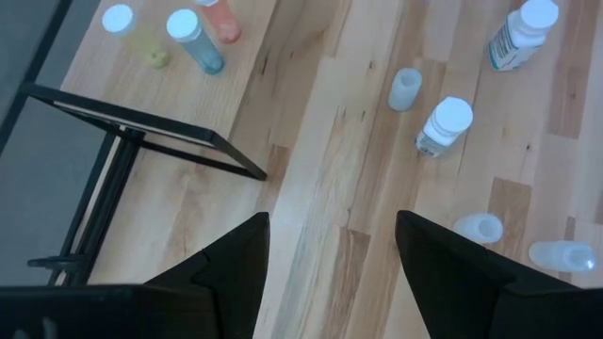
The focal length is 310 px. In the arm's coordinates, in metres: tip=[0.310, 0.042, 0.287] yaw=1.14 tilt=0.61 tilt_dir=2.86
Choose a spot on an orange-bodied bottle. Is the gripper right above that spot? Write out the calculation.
Orange-bodied bottle: pixel (219, 15)
Spot straight below the gripper: (337, 245)
Offset right in the image ≈ -0.100 m
Offset up in the image ≈ 0.198 m
Image right, in the arm's axes = (cos(yaw), sin(yaw)) = (cos(1.14), sin(1.14)) = (0.418, 0.909)
Image up, in the arm's axes = (-sin(yaw), cos(yaw)) = (-0.909, 0.418)
Move = offset right * image right + offset up * image up = -0.100 * (0.418, 0.909) + 0.198 * (-0.909, 0.418) = (-0.222, -0.008) m
Target = tip + move = (0.310, 0.042) + (-0.222, -0.008) = (0.088, 0.034) m
Distance to move = sqrt((-0.222)^2 + (-0.008)^2) = 0.222 m
Lined up (within 0.02 m)? 0.222 >= 0.02, so no
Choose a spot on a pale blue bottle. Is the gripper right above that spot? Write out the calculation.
Pale blue bottle: pixel (185, 29)
Spot straight below the gripper: (337, 245)
Offset right in the image ≈ -0.115 m
Offset up in the image ≈ 0.163 m
Image right, in the arm's axes = (cos(yaw), sin(yaw)) = (cos(1.14), sin(1.14)) = (0.418, 0.909)
Image up, in the arm's axes = (-sin(yaw), cos(yaw)) = (-0.909, 0.418)
Move = offset right * image right + offset up * image up = -0.115 * (0.418, 0.909) + 0.163 * (-0.909, 0.418) = (-0.196, -0.036) m
Target = tip + move = (0.310, 0.042) + (-0.196, -0.036) = (0.114, 0.006) m
Distance to move = sqrt((-0.196)^2 + (-0.036)^2) = 0.199 m
Lined up (within 0.02 m)? 0.199 >= 0.02, so no
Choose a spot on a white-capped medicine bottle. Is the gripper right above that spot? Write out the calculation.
White-capped medicine bottle: pixel (520, 38)
Spot straight below the gripper: (337, 245)
Offset right in the image ≈ 0.223 m
Offset up in the image ≈ 0.236 m
Image right, in the arm's axes = (cos(yaw), sin(yaw)) = (cos(1.14), sin(1.14)) = (0.418, 0.909)
Image up, in the arm's axes = (-sin(yaw), cos(yaw)) = (-0.909, 0.418)
Move = offset right * image right + offset up * image up = 0.223 * (0.418, 0.909) + 0.236 * (-0.909, 0.418) = (-0.121, 0.301) m
Target = tip + move = (0.310, 0.042) + (-0.121, 0.301) = (0.189, 0.343) m
Distance to move = sqrt((-0.121)^2 + 0.301^2) = 0.324 m
Lined up (within 0.02 m)? 0.324 >= 0.02, so no
